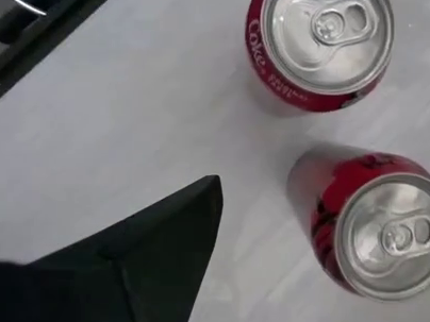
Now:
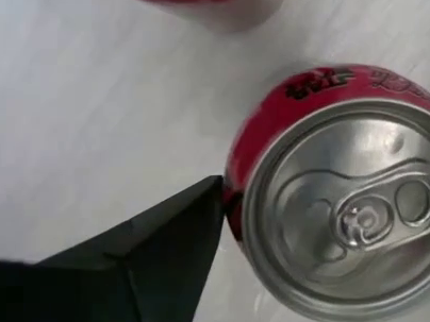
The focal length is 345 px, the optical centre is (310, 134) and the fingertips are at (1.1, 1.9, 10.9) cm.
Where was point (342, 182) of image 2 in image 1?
[388, 215]
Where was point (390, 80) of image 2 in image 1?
[411, 163]
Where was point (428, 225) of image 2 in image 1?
out of view
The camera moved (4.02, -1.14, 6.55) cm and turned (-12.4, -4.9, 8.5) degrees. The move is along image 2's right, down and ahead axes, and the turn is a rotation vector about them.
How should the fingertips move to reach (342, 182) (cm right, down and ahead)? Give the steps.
In image 1: (388, 215)
Lens distortion: small
Without the rotation = (388, 215) rotated by (12.4, 4.9, -8.5) degrees = (423, 126)
Disparity in x = 423 - 342 = 81 px
Pixels from centre = 423 - 310 = 113 px
Depth = (focal length × move right - pixels from centre × move ahead) / disparity = (345 × 4.02 - 113 × 6.55) / 81 = (1386.9 - 740.15) / 81 = 646.75 / 81 = 8.0 cm
Right of the camera = (x - centre x) × depth / focal length = (342 - 310) × 8.0 / 345 = 0.7 cm
Down from the camera = (y - centre y) × depth / focal length = (182 - 134) × 8.0 / 345 = 1.1 cm
Offset = (right, down, depth) - fingertips = (0.7, 1.1, 8.0) - (1.1, 1.9, 10.9) = (-0.4, -0.8, -2.9) cm
Between the fingers? maybe
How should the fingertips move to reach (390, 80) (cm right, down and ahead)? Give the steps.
In image 1: (411, 163)
Lens distortion: small
Without the rotation = (411, 163) rotated by (12.4, 4.9, -8.5) degrees = (443, 70)
Disparity in x = 443 - 390 = 53 px
Pixels from centre = 443 - 310 = 133 px
Depth = (focal length × move right - pixels from centre × move ahead) / disparity = (345 × 4.02 - 133 × 6.55) / 53 = (1386.9 - 871.15) / 53 = 515.75 / 53 = 9.7 cm
Right of the camera = (x - centre x) × depth / focal length = (390 - 310) × 9.7 / 345 = 2.2 cm
Down from the camera = (y - centre y) × depth / focal length = (80 - 134) × 9.7 / 345 = -1.5 cm
Offset = (right, down, depth) - fingertips = (2.2, -1.5, 9.7) - (1.1, 1.9, 10.9) = (1.1, -3.4, -1.2) cm
Between the fingers? no
